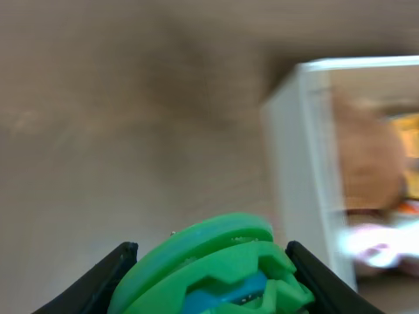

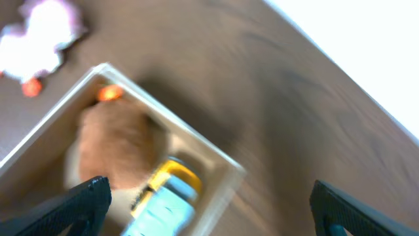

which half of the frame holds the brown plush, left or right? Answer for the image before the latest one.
Right
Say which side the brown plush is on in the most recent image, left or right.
Left
